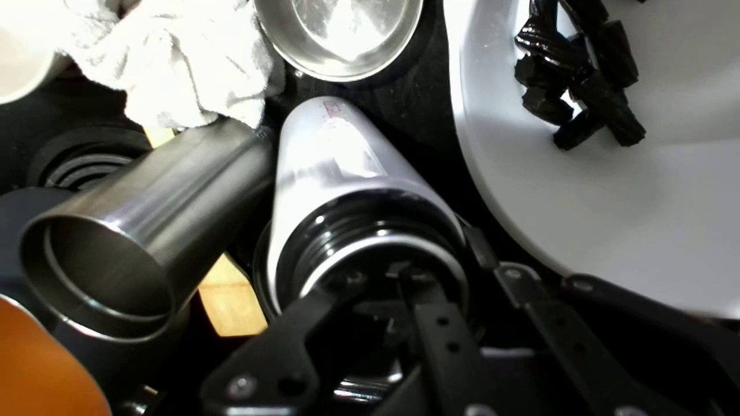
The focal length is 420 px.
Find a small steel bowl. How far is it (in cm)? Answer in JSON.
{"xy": [341, 34], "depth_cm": 30.3}
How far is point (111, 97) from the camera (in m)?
0.36
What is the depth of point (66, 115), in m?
0.37
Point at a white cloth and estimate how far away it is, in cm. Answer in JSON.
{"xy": [191, 64], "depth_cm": 26.6}
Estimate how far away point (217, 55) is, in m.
0.27
